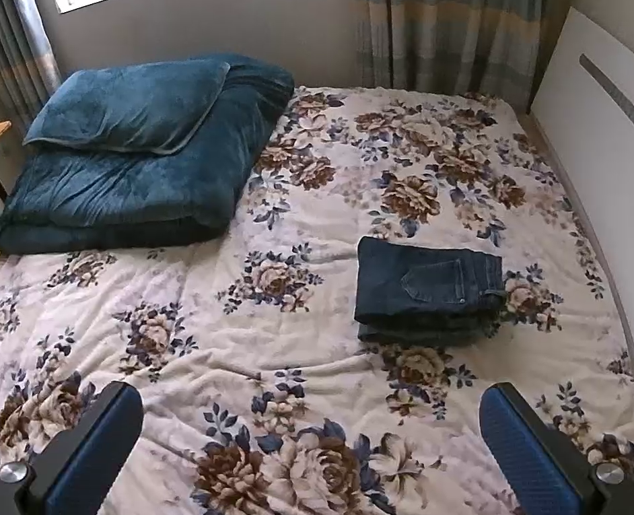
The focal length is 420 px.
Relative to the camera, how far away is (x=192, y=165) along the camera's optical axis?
3.338 ft

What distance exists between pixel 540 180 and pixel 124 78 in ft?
4.457

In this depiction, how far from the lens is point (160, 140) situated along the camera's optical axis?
105.7 centimetres

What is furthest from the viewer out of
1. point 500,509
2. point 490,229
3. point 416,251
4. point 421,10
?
point 421,10

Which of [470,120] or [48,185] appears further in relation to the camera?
[470,120]

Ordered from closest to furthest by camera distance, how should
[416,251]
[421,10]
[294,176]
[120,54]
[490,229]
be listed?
[416,251] < [490,229] < [294,176] < [421,10] < [120,54]

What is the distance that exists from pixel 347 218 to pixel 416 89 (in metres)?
0.888

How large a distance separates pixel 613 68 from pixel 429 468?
3.933ft

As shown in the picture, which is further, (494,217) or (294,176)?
(294,176)

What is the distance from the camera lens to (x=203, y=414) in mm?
728

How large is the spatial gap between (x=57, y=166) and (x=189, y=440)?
95.9 centimetres

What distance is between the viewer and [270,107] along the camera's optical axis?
1321mm

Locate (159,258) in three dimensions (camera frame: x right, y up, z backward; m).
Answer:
(-0.404, -0.003, -1.004)

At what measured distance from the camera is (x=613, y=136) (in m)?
0.925

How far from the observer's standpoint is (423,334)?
0.788 metres

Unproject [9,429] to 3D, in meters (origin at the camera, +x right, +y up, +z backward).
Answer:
(-0.693, -0.388, -0.678)

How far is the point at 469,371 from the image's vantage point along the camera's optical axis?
0.756m

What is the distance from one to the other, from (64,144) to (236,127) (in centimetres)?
57.8

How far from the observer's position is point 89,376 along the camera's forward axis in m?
0.774

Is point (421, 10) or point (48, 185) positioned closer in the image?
point (48, 185)

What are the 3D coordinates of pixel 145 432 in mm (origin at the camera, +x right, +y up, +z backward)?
(-331, -339, -699)

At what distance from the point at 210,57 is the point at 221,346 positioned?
100.0 centimetres

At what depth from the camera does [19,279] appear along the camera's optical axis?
3.265ft
